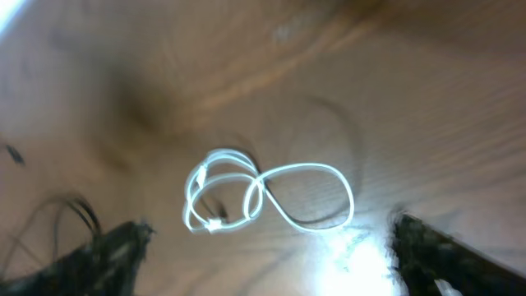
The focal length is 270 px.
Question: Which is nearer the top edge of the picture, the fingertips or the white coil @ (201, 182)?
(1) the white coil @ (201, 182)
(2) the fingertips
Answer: (1)

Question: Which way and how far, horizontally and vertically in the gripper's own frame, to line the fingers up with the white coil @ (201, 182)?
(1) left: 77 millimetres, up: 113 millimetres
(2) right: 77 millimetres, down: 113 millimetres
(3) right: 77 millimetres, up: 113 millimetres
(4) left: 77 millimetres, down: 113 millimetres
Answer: (4)

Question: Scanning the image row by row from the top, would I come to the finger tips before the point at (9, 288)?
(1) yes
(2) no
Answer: (1)

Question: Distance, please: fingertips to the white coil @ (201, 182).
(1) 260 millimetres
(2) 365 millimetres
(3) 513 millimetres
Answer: (1)

